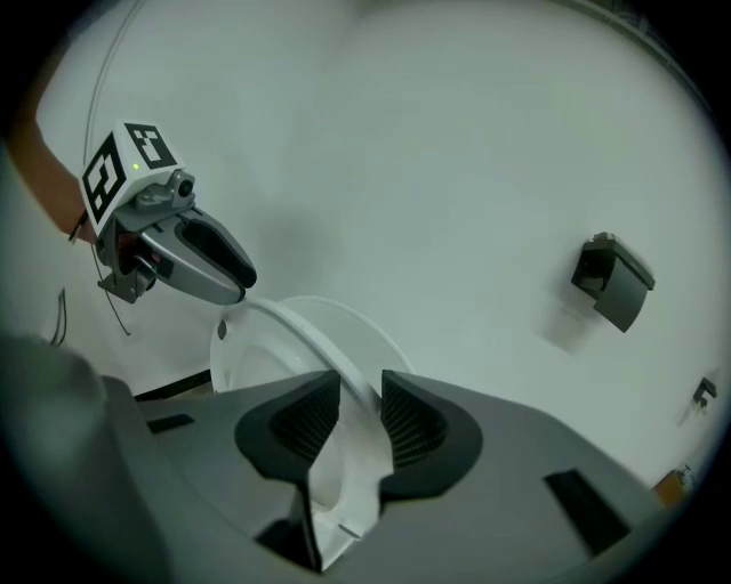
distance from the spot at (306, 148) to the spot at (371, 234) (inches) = 13.0
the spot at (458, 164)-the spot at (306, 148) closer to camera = spot at (458, 164)
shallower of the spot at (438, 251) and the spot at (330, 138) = spot at (438, 251)
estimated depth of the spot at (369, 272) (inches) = 12.7
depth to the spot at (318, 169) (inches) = 14.3
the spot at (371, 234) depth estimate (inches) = 12.8
